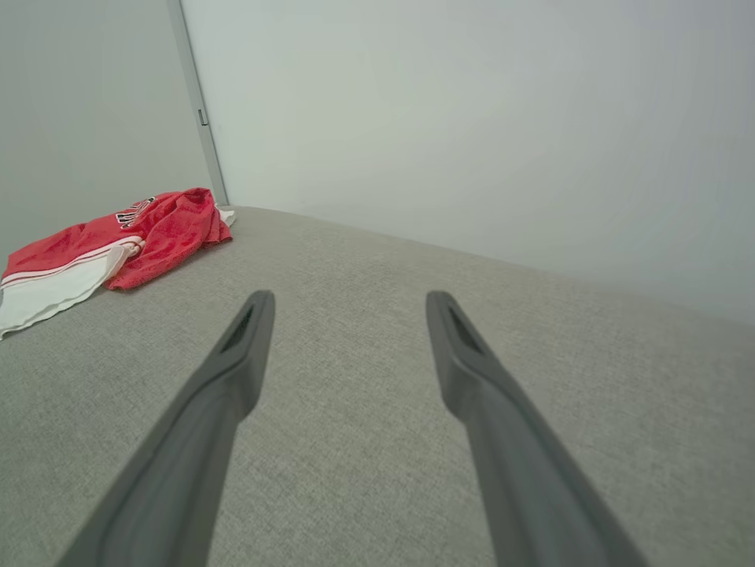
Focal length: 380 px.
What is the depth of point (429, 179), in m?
0.608
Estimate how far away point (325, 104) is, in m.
0.674
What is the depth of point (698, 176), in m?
0.401
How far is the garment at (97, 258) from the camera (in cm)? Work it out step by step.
Actual size ≈ 24.6 cm
Opposite edges: (3, 295), (220, 211)
Size in pixels = √((220 − 3)² + (295 − 211)²) = 233 px
Distance = focal length × actual size ÷ size in pixels = 380 × 24.6 ÷ 233 = 40.1 cm
